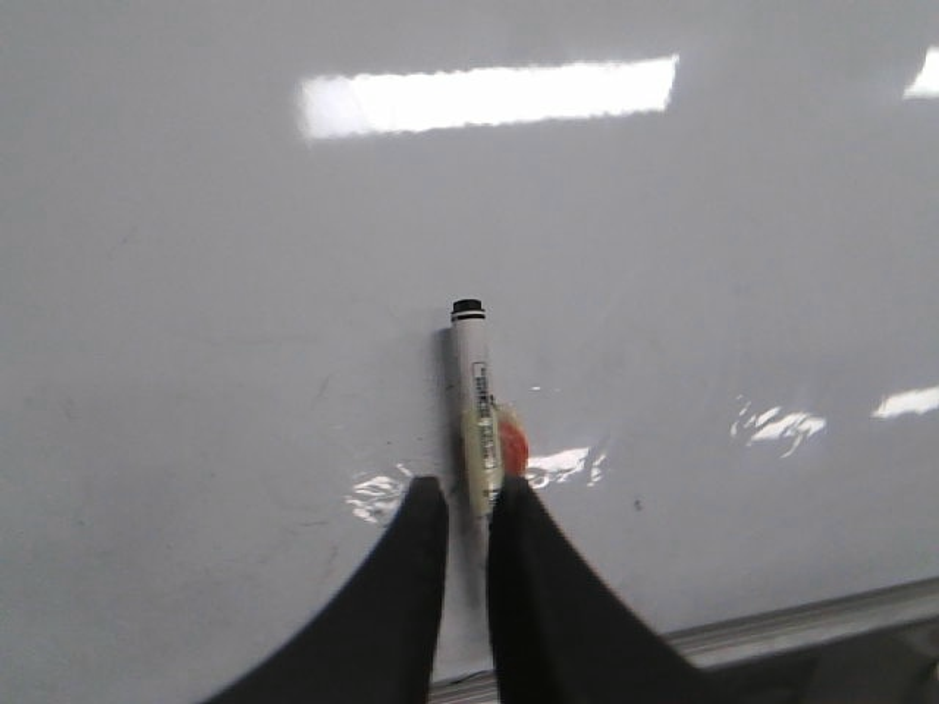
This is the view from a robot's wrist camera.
How far the fingers are from the white marker? Roughly is fine.
About 186 millimeters.
